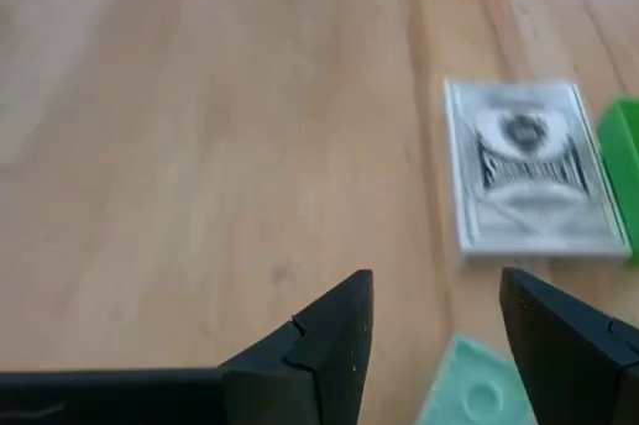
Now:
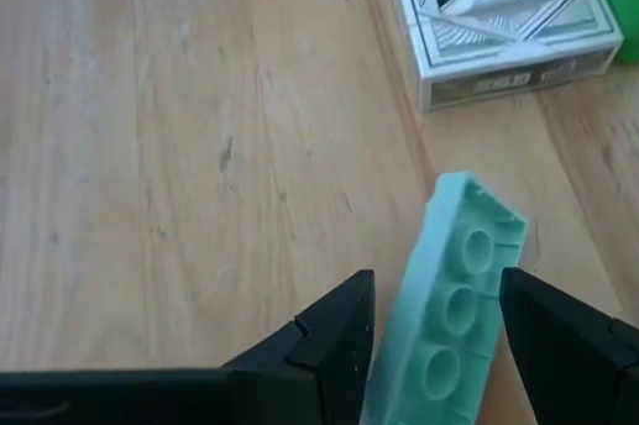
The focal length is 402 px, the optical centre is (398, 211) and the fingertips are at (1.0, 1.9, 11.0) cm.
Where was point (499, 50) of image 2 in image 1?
[528, 238]
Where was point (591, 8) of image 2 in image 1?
[608, 222]
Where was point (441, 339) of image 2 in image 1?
out of view
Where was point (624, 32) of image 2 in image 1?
[633, 247]
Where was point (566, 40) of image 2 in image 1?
[584, 242]
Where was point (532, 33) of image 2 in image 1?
[557, 231]
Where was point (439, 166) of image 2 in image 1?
[458, 324]
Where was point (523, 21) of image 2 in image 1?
[552, 219]
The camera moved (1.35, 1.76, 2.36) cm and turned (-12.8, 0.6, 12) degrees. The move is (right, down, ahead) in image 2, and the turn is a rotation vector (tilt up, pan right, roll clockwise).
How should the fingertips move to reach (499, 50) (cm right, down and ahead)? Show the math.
In image 1: (528, 238)
Lens distortion: small
Corrected for the turn = (528, 238) rotated by (12.8, -0.6, -12) degrees = (519, 121)
Parallax in y = 121 - 50 = 71 px
Pixels from centre = 121 - 211 = -90 px
Depth = (focal length * move down - pixels from centre * move ahead) / parallax = (402 * 1.76 - (-90) * 2.36) / 71 = (707.52 - (-212.4)) / 71 = 919.92 / 71 = 13.0 cm
Right of the camera = (x - centre x) * depth / focal length = (499 - 398) * 13.0 / 402 = 3.3 cm
Down from the camera = (y - centre y) * depth / focal length = (50 - 211) * 13.0 / 402 = -5.2 cm
Offset = (right, down, depth) - fingertips = (3.3, -5.2, 13.0) - (1.0, 1.9, 11.0) = (2.3, -7.1, 2.0) cm
Would the fingertips close on that exact spot? no
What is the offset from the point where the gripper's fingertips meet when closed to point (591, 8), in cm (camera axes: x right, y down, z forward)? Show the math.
In image 1: (608, 222)
Lens distortion: small
Corrected for the turn = (608, 222) rotated by (12.8, -0.6, -12) degrees = (597, 87)
Parallax in y = 87 - 8 = 79 px
Pixels from centre = 87 - 211 = -124 px
Depth = (focal length * move down - pixels from centre * move ahead) / parallax = (402 * 1.76 - (-124) * 2.36) / 79 = (707.52 - (-292.64)) / 79 = 1000.16 / 79 = 12.7 cm
Right of the camera = (x - centre x) * depth / focal length = (591 - 398) * 12.7 / 402 = 6.1 cm
Down from the camera = (y - centre y) * depth / focal length = (8 - 211) * 12.7 / 402 = -6.4 cm
Offset = (right, down, depth) - fingertips = (6.1, -6.4, 12.7) - (1.0, 1.9, 11.0) = (5.1, -8.3, 1.7) cm
Would the fingertips close on that exact spot? no
